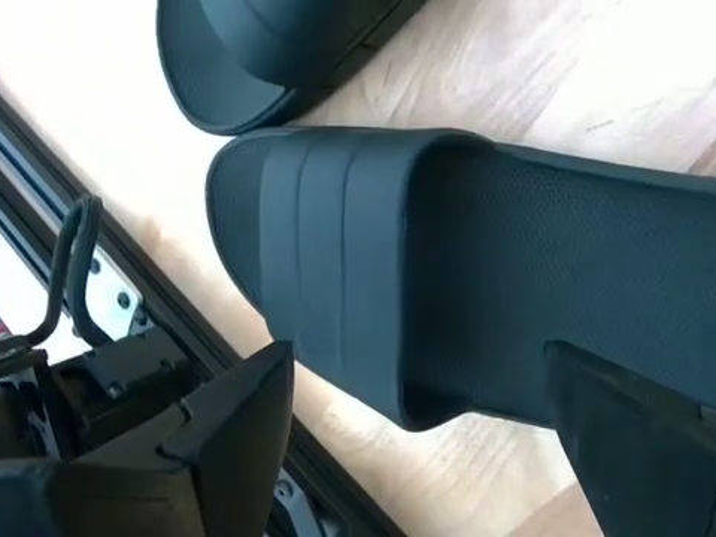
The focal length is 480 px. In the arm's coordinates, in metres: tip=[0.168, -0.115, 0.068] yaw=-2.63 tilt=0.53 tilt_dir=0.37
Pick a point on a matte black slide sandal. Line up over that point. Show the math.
Matte black slide sandal: pixel (443, 254)
Spot straight below the gripper: (484, 296)
Offset right in the image ≈ -0.012 m
Offset up in the image ≈ 0.013 m
Image right, in the arm's axes = (cos(yaw), sin(yaw)) = (cos(-2.63), sin(-2.63)) = (-0.872, -0.490)
Image up, in the arm's axes = (-sin(yaw), cos(yaw)) = (0.490, -0.872)
Move = offset right × image right + offset up × image up = -0.012 × (-0.872, -0.490) + 0.013 × (0.490, -0.872) = (0.017, -0.005) m
Goal = tip + move = (0.168, -0.115) + (0.017, -0.005) = (0.185, -0.120) m
Distance to move = √(0.017² + (-0.005)²) = 0.018 m
Lined up before moving (within 0.02 m)? 0.018 < 0.02, so yes
